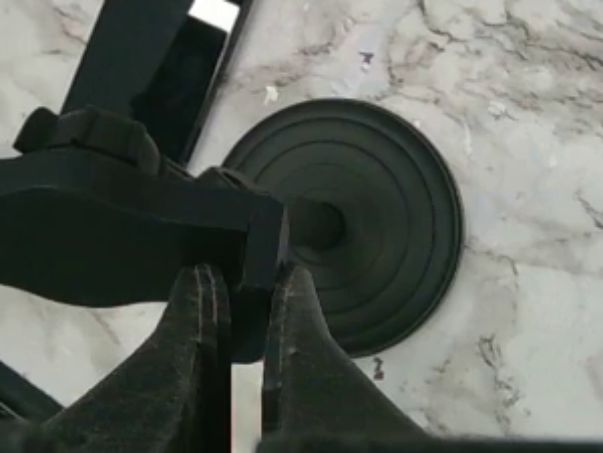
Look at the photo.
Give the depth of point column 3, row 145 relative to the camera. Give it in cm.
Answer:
39.4 cm
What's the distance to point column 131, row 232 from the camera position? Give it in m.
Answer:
0.139 m
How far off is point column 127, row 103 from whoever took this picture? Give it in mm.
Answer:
370 mm
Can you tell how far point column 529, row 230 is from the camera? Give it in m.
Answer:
0.331 m
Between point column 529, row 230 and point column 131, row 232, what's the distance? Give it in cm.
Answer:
22.9 cm
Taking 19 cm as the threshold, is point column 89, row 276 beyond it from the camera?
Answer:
no
